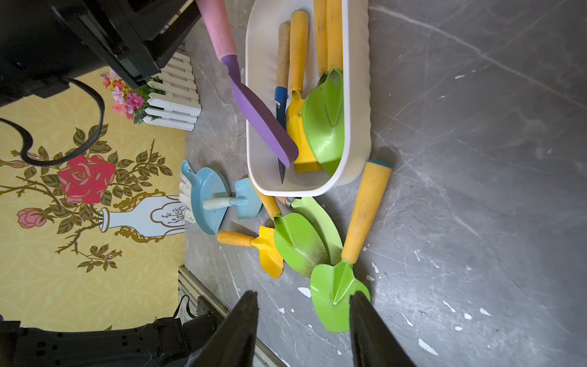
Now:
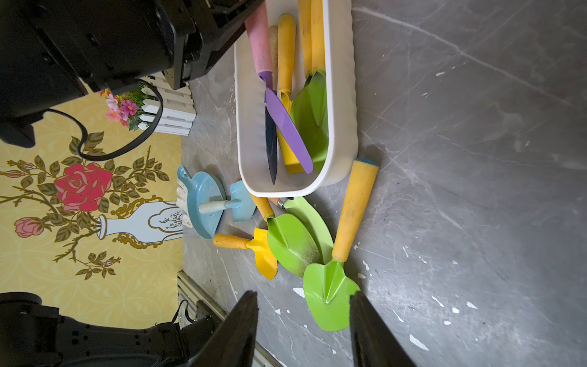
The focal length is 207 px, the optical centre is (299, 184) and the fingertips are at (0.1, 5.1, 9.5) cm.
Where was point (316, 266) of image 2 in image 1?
[324, 267]
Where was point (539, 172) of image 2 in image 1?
[561, 180]
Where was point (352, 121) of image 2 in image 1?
[367, 122]
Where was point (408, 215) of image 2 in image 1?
[421, 219]
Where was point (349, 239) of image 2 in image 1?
[360, 241]
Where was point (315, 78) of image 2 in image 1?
[330, 76]
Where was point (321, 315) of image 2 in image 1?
[327, 316]
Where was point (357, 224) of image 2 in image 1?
[368, 226]
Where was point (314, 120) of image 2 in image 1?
[328, 119]
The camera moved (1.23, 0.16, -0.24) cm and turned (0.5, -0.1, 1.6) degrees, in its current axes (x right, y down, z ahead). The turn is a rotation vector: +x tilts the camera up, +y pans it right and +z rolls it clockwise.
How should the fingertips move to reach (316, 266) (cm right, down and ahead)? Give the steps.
Match in image 1: (324, 267)
Lens distortion: small
Without the rotation = (324, 267) rotated by (-0.5, 0.1, -1.6) degrees = (327, 268)
Shift in x = 327 - 316 = 11 px
Pixels from centre = 327 - 299 = 28 px
Depth = (focal length * move right - pixels from centre * move ahead) / shift = (207 * 1.23 - 28 * (-0.24)) / 11 = (254.61 - (-6.72)) / 11 = 261.33 / 11 = 23.8 cm
Right of the camera ~ 2.0 cm
Down from the camera ~ 8.8 cm
Offset = (right, down, depth) - fingertips = (2.0, 8.8, 23.8) - (0.1, 5.1, 9.5) = (1.9, 3.7, 14.3) cm
If I closed now, would that point be between the fingertips? no
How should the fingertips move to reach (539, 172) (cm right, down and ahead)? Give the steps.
Match in image 1: (561, 180)
Lens distortion: small
Without the rotation = (561, 180) rotated by (-0.5, 0.1, -1.6) degrees = (562, 174)
Shift in x = 562 - 539 = 23 px
Pixels from centre = 562 - 299 = 263 px
Depth = (focal length * move right - pixels from centre * move ahead) / shift = (207 * 1.23 - 263 * (-0.24)) / 23 = (254.61 - (-63.12)) / 23 = 317.73 / 23 = 13.8 cm
Right of the camera = (x - centre x) * depth / focal length = (539 - 299) * 13.8 / 207 = 16.0 cm
Down from the camera = (y - centre y) * depth / focal length = (172 - 184) * 13.8 / 207 = -0.8 cm
Offset = (right, down, depth) - fingertips = (16.0, -0.8, 13.8) - (0.1, 5.1, 9.5) = (15.9, -5.9, 4.3) cm
If I closed now, would that point be between the fingertips? no
